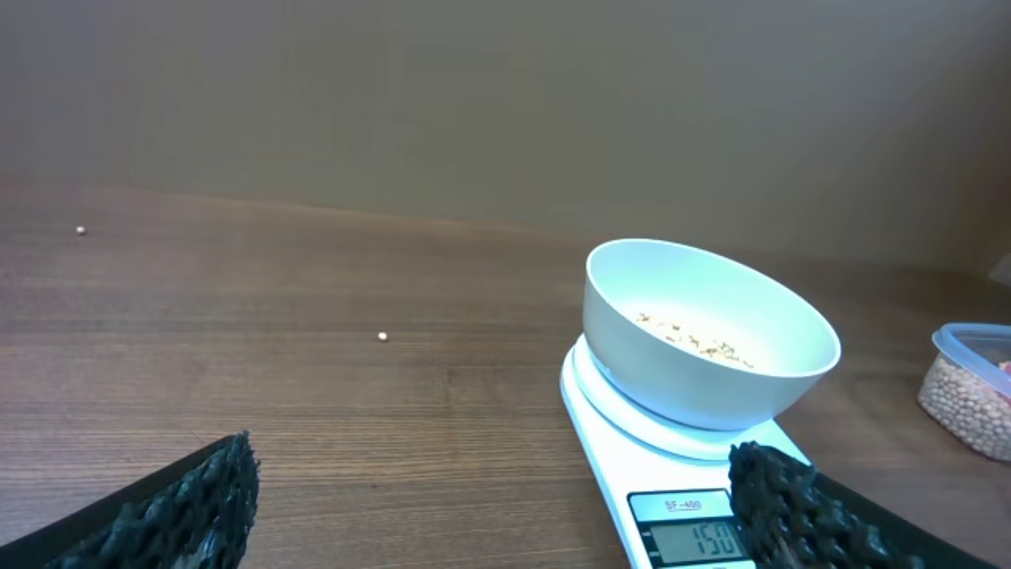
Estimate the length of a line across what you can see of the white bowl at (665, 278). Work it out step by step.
Physical size ≈ 13.7 cm
Edges: (585, 293), (813, 384)
Apparent size = √((813 - 585)² + (384 - 293)²) = 245 px
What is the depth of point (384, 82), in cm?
53.7
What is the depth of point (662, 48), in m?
0.58
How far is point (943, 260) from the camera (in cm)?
84.3
